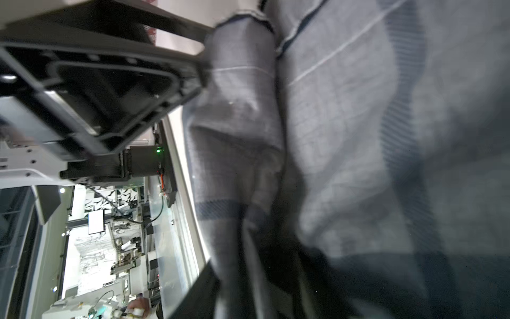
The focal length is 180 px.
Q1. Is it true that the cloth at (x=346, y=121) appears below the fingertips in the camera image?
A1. no

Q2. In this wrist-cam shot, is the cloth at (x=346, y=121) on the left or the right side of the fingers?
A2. right

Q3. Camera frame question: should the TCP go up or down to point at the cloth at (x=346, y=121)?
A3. up

